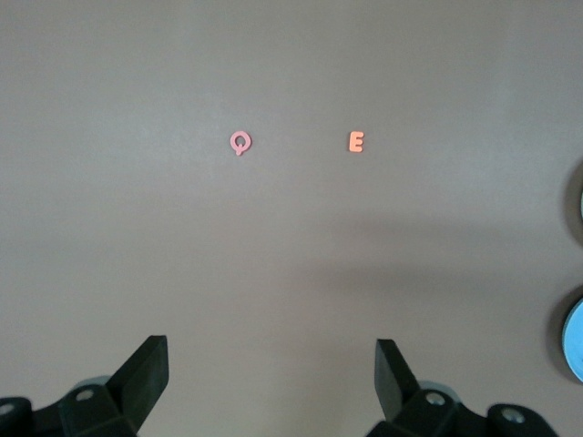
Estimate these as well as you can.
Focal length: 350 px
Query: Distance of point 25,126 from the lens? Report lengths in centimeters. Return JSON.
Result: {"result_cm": 59.0}
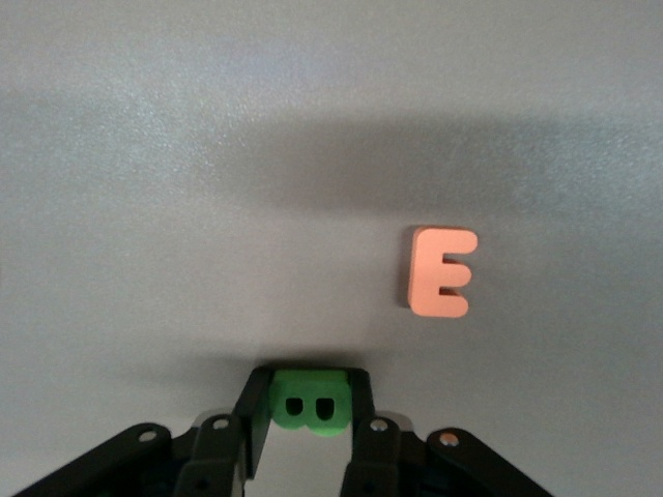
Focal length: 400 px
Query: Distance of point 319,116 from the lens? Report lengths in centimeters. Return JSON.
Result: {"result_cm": 13.6}
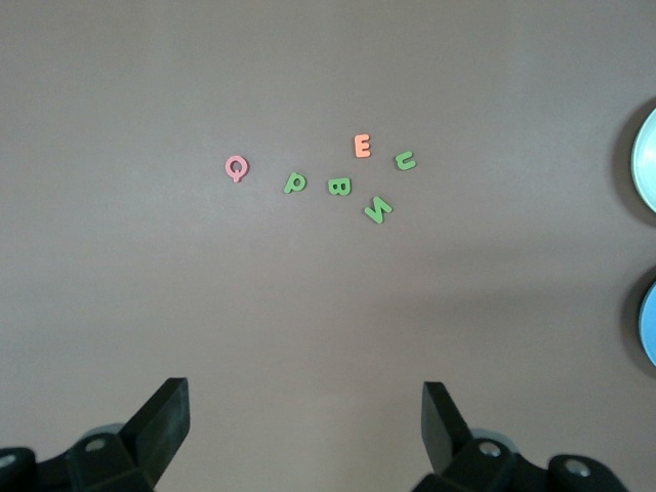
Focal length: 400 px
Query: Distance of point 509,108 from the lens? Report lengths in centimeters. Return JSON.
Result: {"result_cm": 57.4}
